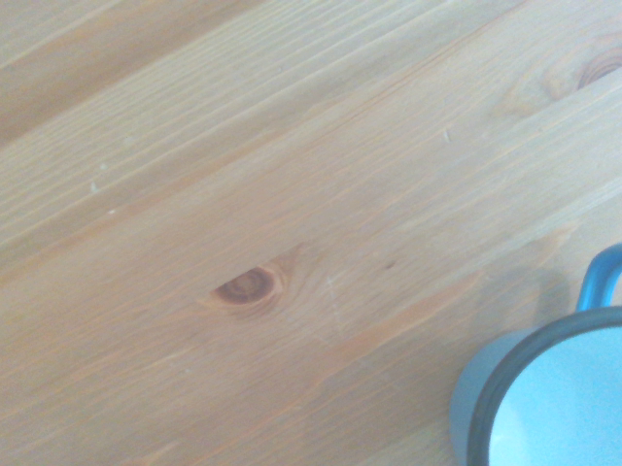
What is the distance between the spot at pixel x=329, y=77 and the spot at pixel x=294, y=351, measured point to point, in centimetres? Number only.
12.8

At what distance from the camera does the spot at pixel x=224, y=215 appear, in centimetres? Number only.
26.8

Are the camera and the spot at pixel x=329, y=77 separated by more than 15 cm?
yes

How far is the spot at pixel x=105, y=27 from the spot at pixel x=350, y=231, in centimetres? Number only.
15.3

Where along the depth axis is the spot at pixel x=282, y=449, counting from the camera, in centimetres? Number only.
25.3

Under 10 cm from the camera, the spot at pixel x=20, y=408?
no

